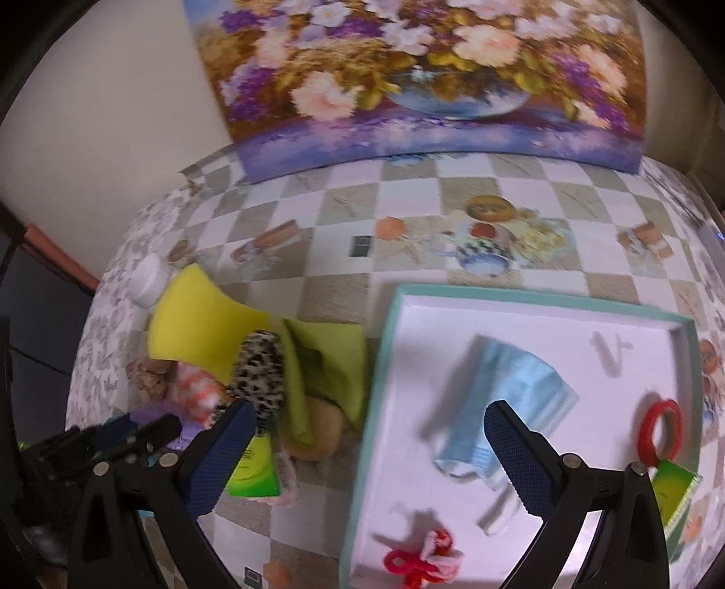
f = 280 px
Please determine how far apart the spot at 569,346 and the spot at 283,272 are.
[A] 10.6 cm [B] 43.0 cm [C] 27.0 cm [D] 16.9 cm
C
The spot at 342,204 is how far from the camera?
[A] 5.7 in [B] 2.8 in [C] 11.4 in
C
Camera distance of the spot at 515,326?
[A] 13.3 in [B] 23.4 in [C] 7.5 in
C
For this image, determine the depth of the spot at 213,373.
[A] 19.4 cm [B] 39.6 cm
A
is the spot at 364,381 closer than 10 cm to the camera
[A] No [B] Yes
A
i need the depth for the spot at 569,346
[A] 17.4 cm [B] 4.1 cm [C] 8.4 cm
A
